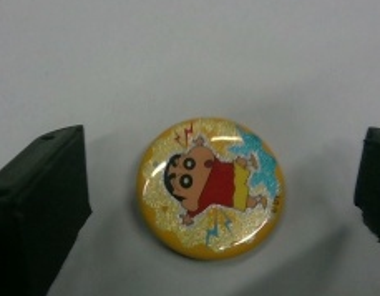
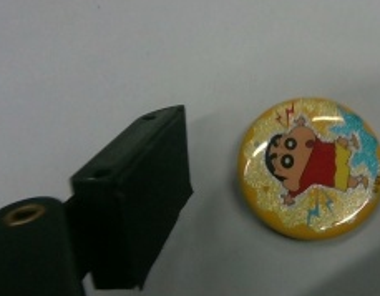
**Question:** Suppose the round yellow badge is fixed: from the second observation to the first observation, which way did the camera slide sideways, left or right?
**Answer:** right

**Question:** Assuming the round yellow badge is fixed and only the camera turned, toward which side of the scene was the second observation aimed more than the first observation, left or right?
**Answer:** left

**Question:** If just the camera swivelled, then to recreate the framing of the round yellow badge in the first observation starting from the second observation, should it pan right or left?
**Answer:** right

